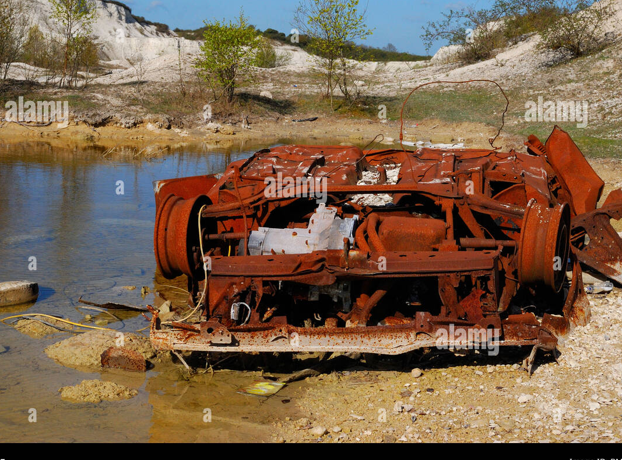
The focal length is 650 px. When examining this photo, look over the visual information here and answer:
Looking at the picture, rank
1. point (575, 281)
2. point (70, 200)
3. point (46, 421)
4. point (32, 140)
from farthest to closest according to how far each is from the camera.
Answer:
1. point (32, 140)
2. point (70, 200)
3. point (575, 281)
4. point (46, 421)

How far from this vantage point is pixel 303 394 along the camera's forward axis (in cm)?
542

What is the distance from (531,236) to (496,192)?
6.27ft

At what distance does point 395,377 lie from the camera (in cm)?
561

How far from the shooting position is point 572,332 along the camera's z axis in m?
5.76

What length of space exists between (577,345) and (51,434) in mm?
4292

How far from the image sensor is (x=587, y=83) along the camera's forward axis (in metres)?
22.6

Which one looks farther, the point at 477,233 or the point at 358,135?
the point at 358,135

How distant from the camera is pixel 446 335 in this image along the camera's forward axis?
16.5 feet

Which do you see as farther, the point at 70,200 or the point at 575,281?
the point at 70,200

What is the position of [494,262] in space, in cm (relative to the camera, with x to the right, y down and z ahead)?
(146, 26, 519)

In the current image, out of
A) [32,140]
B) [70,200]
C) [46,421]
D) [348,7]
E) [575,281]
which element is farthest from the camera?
[348,7]

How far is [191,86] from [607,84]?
56.0ft

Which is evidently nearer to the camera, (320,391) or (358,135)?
(320,391)

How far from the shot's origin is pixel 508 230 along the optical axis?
650 centimetres

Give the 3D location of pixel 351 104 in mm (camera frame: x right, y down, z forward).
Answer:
(1788, -5572, 28714)

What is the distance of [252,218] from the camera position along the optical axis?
6.66 meters

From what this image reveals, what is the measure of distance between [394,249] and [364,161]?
237cm

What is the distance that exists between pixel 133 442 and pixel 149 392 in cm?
82

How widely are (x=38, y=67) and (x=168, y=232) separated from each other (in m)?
33.3

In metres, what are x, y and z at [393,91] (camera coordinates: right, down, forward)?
(3.97, -6.69, 31.18)

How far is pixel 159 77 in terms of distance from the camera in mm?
31186

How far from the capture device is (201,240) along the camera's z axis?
6129 mm
